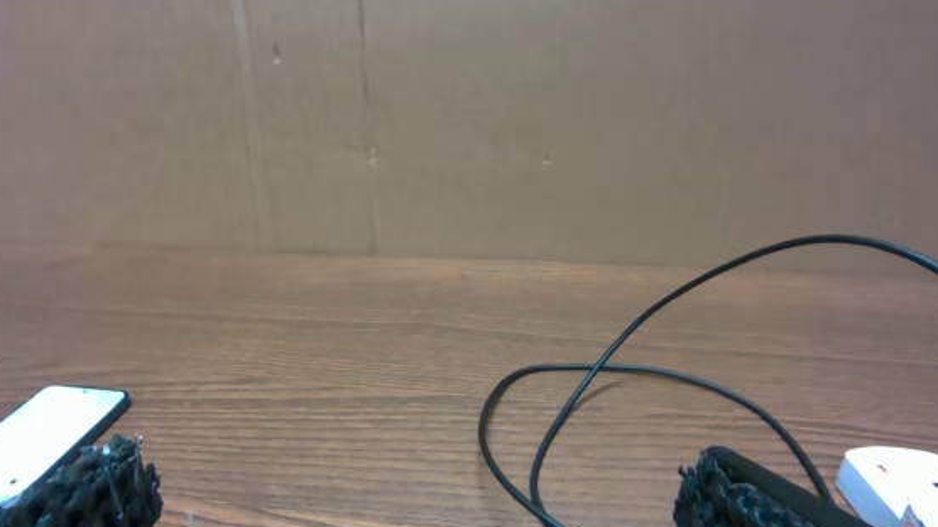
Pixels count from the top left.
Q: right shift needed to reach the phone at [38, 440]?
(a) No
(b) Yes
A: a
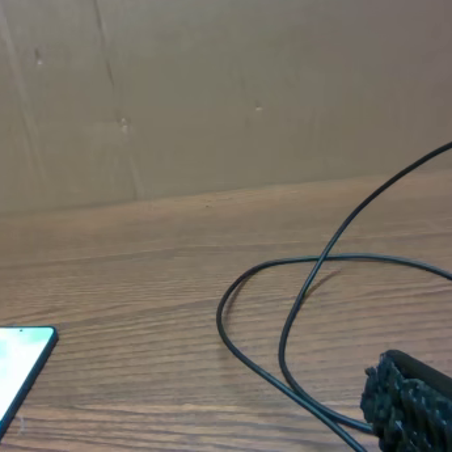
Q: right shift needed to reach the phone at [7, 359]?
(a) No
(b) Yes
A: a
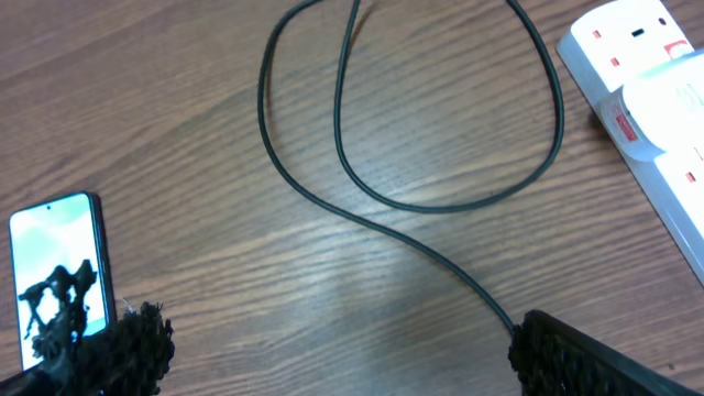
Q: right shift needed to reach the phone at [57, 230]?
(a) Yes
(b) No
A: b
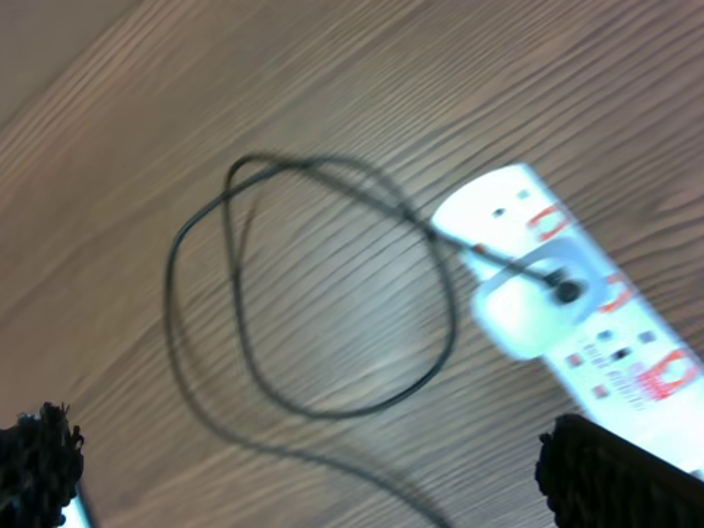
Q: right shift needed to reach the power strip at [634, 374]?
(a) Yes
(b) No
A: a
